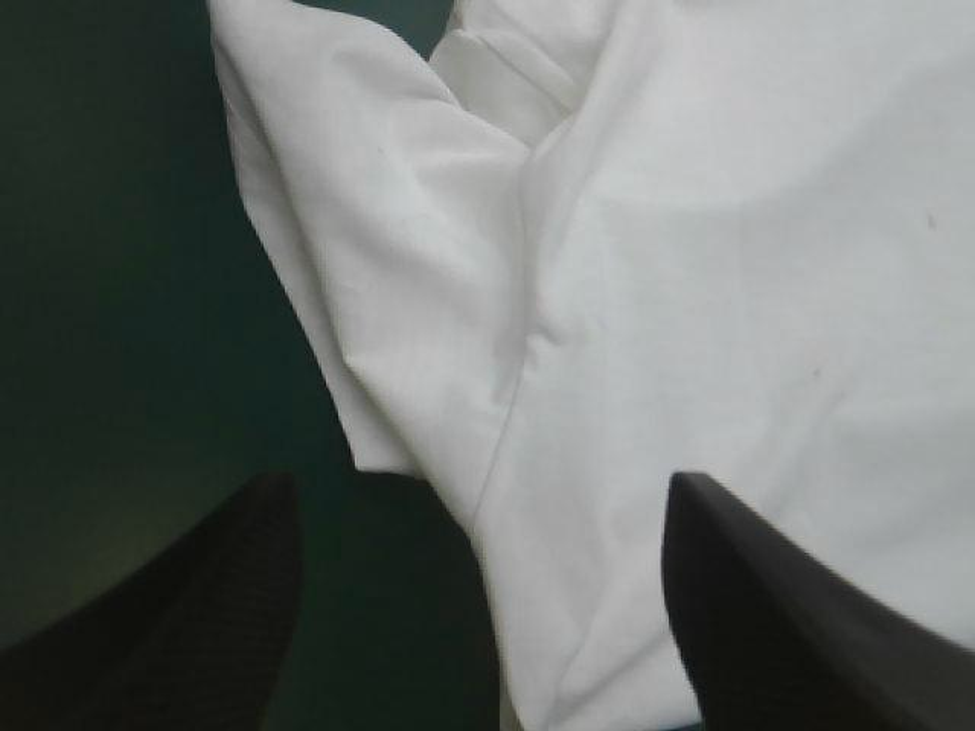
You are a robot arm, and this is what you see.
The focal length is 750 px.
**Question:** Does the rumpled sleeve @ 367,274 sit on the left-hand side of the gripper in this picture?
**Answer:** yep

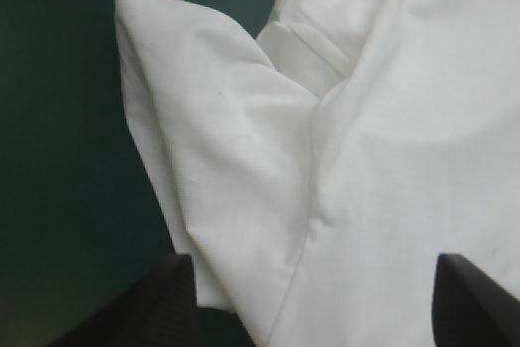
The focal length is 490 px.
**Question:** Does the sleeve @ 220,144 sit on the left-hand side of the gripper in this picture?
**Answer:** yep

